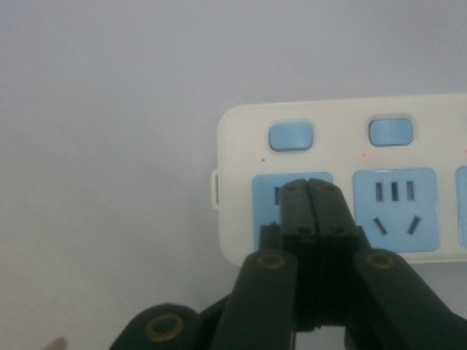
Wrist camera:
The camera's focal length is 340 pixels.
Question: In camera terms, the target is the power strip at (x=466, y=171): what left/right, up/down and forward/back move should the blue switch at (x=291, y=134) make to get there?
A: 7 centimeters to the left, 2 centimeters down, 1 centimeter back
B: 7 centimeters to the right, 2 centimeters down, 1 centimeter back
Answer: B

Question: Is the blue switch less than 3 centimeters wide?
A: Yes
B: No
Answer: A

